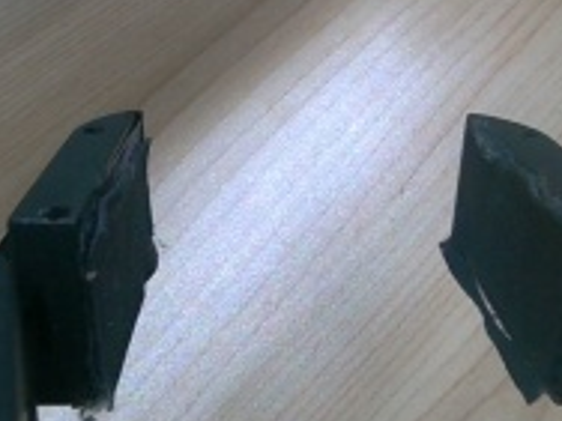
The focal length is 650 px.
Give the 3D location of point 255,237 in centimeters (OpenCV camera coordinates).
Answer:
(-0.7, 0.7, 17.4)

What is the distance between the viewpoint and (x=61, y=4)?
0.684ft

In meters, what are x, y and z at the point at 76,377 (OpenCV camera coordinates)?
(-0.026, 0.021, 0.084)

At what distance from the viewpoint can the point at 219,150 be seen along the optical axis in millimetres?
186

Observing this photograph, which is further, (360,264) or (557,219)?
(360,264)

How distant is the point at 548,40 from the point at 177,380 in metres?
0.153

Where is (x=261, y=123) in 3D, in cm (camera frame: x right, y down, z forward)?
(-0.6, -2.6, 19.0)

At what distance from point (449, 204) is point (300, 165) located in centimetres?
4.3

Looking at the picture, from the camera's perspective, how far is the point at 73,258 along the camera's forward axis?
7.8 cm

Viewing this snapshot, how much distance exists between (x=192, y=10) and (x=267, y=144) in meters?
0.057

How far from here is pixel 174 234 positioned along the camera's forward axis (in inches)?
6.85

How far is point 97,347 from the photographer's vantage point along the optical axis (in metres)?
0.083

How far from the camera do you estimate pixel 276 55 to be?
0.660 feet

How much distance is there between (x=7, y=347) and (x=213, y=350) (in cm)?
10.0

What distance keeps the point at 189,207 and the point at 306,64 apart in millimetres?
60

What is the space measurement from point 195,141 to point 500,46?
3.98 inches

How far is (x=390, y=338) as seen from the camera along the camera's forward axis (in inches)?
6.43

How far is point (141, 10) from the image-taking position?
208 mm

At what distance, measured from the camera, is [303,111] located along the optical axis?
0.630 feet

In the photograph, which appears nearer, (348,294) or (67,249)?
(67,249)

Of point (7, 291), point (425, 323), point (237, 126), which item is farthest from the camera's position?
point (237, 126)

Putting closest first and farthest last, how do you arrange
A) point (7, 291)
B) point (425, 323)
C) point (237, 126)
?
1. point (7, 291)
2. point (425, 323)
3. point (237, 126)

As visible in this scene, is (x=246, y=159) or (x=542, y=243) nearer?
(x=542, y=243)
